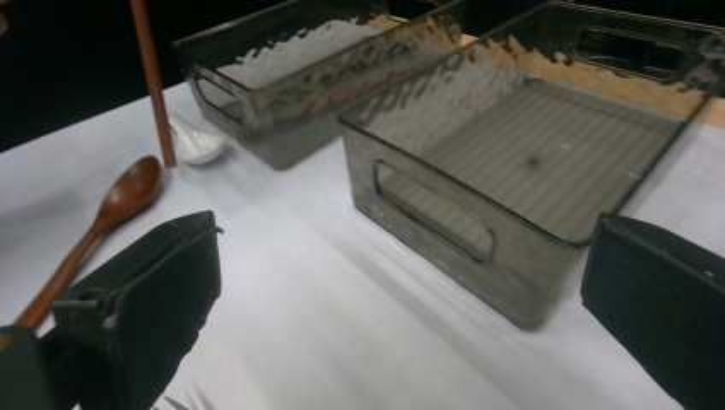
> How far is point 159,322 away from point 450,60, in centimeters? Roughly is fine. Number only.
27
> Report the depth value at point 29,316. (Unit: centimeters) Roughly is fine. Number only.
23
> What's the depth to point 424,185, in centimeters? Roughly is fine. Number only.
20
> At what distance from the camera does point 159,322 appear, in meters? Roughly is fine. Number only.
0.06
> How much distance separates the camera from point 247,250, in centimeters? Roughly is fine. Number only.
26
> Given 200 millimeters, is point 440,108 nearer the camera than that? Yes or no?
No
